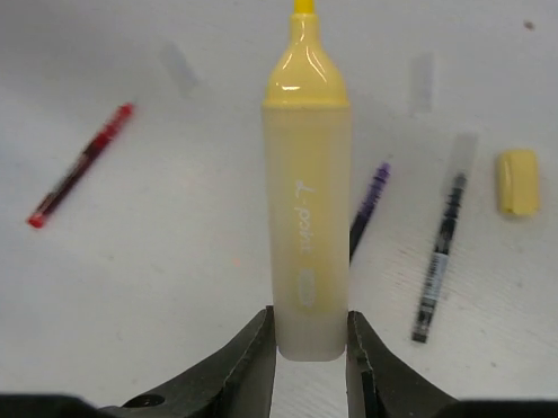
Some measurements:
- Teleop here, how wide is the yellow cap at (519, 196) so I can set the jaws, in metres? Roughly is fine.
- 0.02 metres or so.
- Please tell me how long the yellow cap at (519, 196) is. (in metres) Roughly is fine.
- Approximately 0.04 metres.
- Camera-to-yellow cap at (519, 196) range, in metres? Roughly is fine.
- About 0.27 metres from the camera.
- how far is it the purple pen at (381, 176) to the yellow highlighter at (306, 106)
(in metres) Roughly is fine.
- The distance is about 0.19 metres.
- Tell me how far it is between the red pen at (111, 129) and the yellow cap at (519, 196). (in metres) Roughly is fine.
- Somewhere around 0.29 metres.
